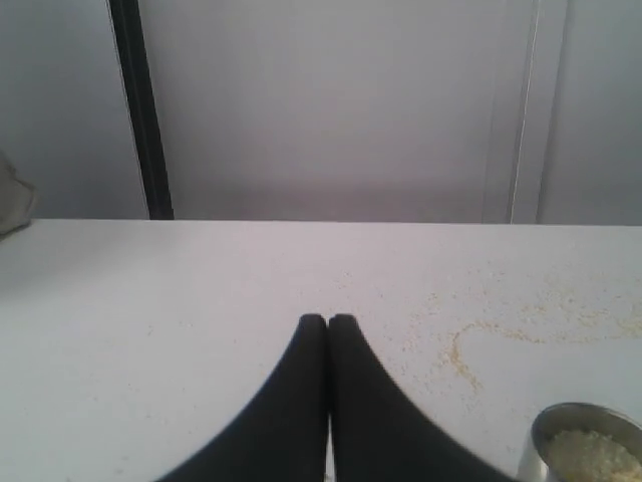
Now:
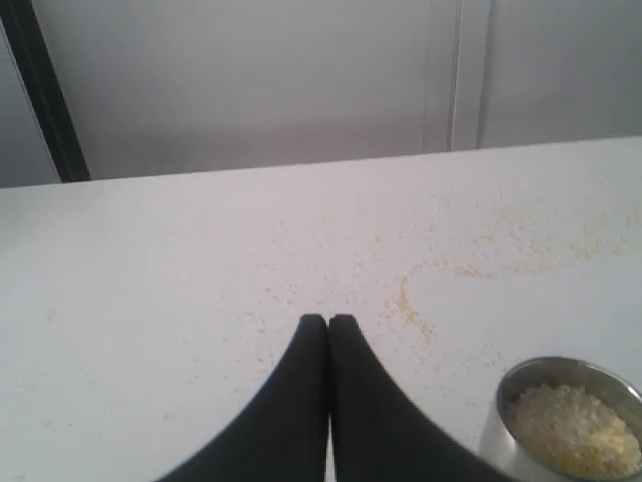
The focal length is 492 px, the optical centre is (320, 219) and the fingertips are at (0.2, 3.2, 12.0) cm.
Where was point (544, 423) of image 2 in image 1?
[572, 458]
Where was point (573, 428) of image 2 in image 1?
[597, 466]
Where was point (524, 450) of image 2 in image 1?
[553, 475]
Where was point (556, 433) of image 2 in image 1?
[582, 467]
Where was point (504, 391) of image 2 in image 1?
[539, 427]
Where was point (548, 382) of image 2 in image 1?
[580, 427]
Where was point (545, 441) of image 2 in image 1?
[571, 472]
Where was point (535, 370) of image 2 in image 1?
[567, 415]
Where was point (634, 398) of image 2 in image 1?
out of view
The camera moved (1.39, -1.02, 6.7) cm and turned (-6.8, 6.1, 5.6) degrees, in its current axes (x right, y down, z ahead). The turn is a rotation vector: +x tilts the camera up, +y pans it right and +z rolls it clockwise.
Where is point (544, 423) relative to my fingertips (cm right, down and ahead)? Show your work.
In image 1: (572, 458)
Lens distortion: small
Without the rotation = (572, 458) rotated by (6.8, -6.1, -5.6) degrees = (517, 360)
Parallax in y = 360 − 423 = -63 px
Pixels from centre = 360 − 219 = 141 px
Depth = (focal length × move down − pixels from centre × move ahead) / parallax = (492 × (-1.02) − 141 × 6.7) / (-63) = (-501.84 − 944.7) / (-63) = -1446.54 / (-63) = 23.0 cm
Right of the camera ≈ 10.3 cm
Down from the camera ≈ 9.4 cm
From the fingertips = (right, down, depth) − fingertips = (10.3, 9.4, 23.0) − (0.2, 3.2, 12.0) = (10.1, 6.2, 11.0) cm
Would closing now pinch that exact spot? no
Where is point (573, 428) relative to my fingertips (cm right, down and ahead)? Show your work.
In image 1: (597, 466)
Lens distortion: small
Without the rotation = (597, 466) rotated by (6.8, -6.1, -5.6) degrees = (539, 364)
Parallax in y = 364 − 428 = -64 px
Pixels from centre = 364 − 219 = 145 px
Depth = (focal length × move down − pixels from centre × move ahead) / parallax = (492 × (-1.02) − 145 × 6.7) / (-64) = (-501.84 − 971.5) / (-64) = -1473.34 / (-64) = 23.0 cm
Right of the camera ≈ 11.7 cm
Down from the camera ≈ 9.6 cm
From the fingertips = (right, down, depth) − fingertips = (11.7, 9.6, 23.0) − (0.2, 3.2, 12.0) = (11.5, 6.4, 11.0) cm
Would closing now pinch that exact spot? no
